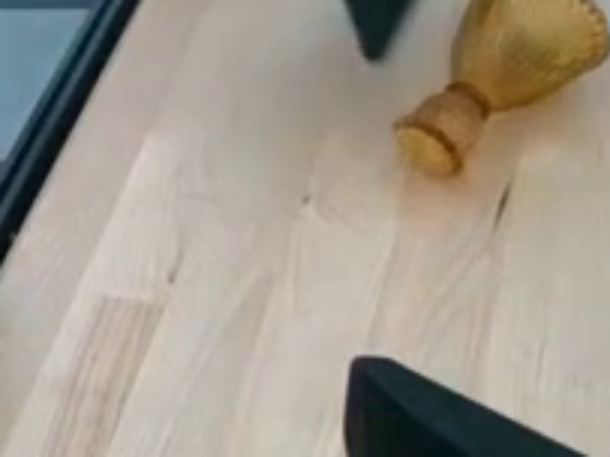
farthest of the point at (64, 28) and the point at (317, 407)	The point at (64, 28).
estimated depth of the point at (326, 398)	41 cm.
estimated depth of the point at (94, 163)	52 cm.
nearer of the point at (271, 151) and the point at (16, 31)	The point at (271, 151).
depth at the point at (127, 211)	49 cm.
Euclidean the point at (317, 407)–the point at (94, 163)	20 cm.
